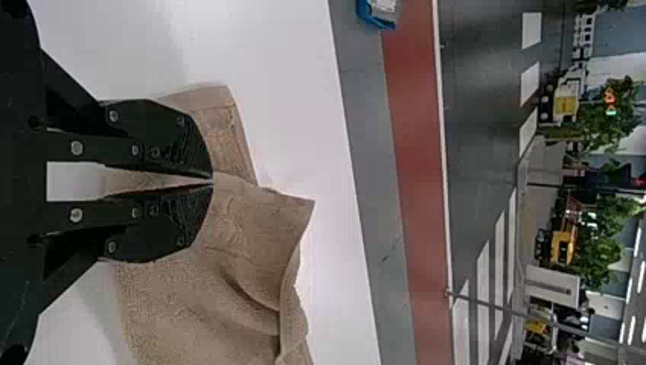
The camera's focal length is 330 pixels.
Of the point at (244, 84) and the point at (421, 213), the one nearer the lens is the point at (244, 84).
By my estimate, the point at (508, 304) is 6.06 meters from the camera.
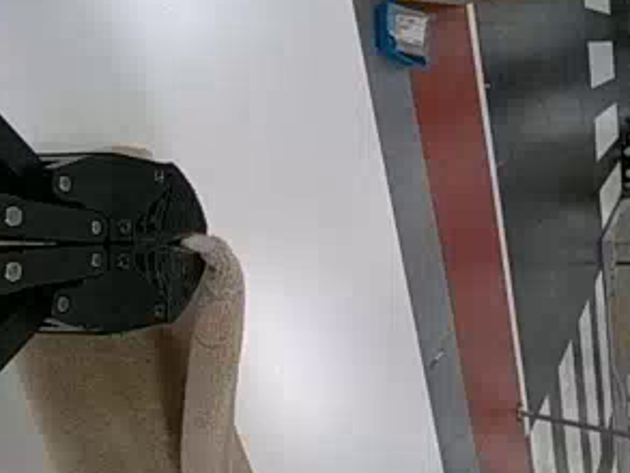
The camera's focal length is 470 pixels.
Of the point at (396, 424) and the point at (616, 226), the one nearer the lens is the point at (396, 424).
By my estimate, the point at (65, 435) is 0.30 meters from the camera.
